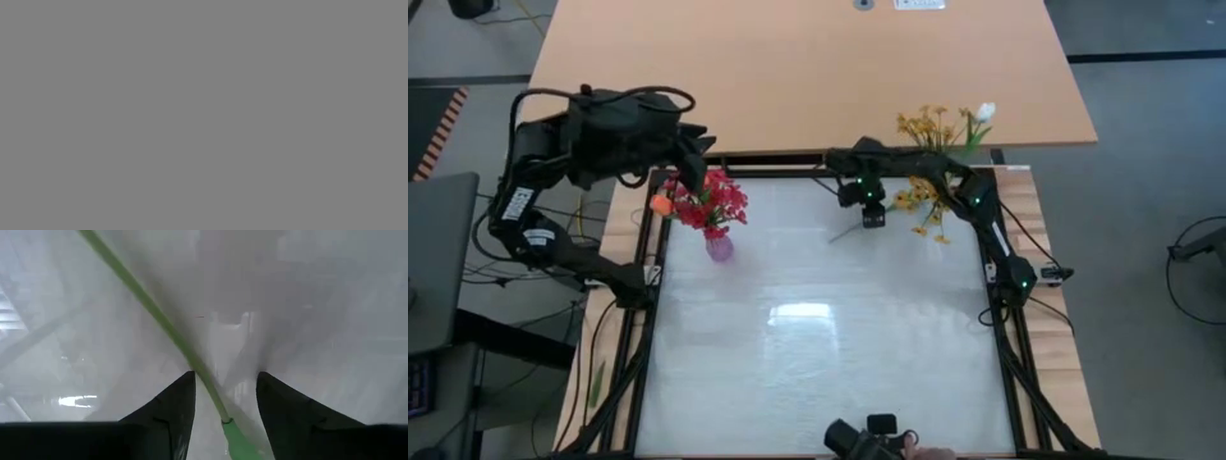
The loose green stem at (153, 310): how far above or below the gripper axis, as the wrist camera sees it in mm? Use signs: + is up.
+38
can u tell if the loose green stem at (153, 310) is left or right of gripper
left
